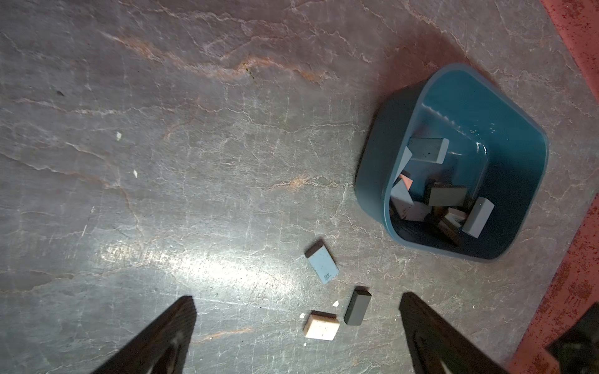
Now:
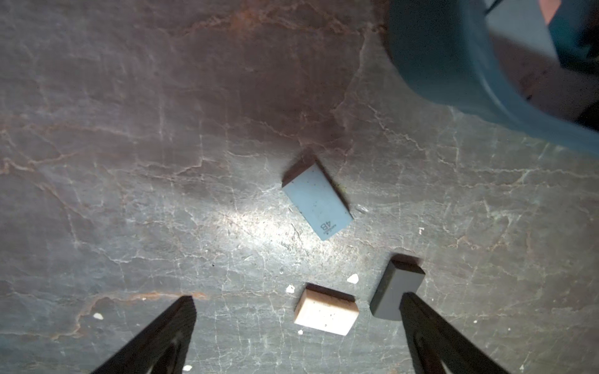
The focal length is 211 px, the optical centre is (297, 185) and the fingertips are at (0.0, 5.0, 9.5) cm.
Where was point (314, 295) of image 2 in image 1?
[316, 317]
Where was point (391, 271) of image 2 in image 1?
[355, 296]
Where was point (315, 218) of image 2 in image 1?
[322, 272]
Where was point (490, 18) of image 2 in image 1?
[391, 191]
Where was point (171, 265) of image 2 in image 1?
[234, 311]
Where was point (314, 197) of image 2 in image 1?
[322, 261]
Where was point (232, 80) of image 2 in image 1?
[287, 207]
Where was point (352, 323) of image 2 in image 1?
[336, 332]
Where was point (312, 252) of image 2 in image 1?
[316, 291]
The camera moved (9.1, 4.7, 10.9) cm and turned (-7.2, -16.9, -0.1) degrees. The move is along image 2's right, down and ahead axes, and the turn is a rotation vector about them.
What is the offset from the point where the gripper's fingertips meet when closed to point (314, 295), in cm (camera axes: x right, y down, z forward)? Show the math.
In image 1: (316, 317)
Lens distortion: small
Corrected for the turn = (316, 317) rotated by (7.2, 16.9, 0.1) degrees = (379, 290)
Disparity in x = 379 − 314 = 65 px
Pixels from centre = 379 − 297 = 82 px
Depth = (focal length × move right − pixels from centre × move ahead) ÷ disparity = (211 × 9.1 − 82 × 10.9) ÷ 65 = (1920.1 − 893.8) ÷ 65 = 1026.3 ÷ 65 = 15.8 cm
Right of the camera ≈ 1.3 cm
Down from the camera ≈ 7.8 cm
From the fingertips = (right, down, depth) − fingertips = (1.3, 7.8, 15.8) − (0.0, 5.0, 9.5) = (1.3, 2.8, 6.3) cm
Between the fingers? no
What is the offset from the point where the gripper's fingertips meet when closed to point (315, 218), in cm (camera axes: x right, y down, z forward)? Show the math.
In image 1: (322, 272)
Lens distortion: small
Corrected for the turn = (322, 272) rotated by (7.2, 16.9, 0.1) degrees = (387, 248)
Disparity in x = 387 − 315 = 72 px
Pixels from centre = 387 − 297 = 90 px
Depth = (focal length × move right − pixels from centre × move ahead) ÷ disparity = (211 × 9.1 − 90 × 10.9) ÷ 72 = (1920.1 − 981) ÷ 72 = 939.1 ÷ 72 = 13.0 cm
Right of the camera ≈ 1.2 cm
Down from the camera ≈ 1.9 cm
From the fingertips = (right, down, depth) − fingertips = (1.2, 1.9, 13.0) − (0.0, 5.0, 9.5) = (1.2, -3.1, 3.5) cm
Between the fingers? no
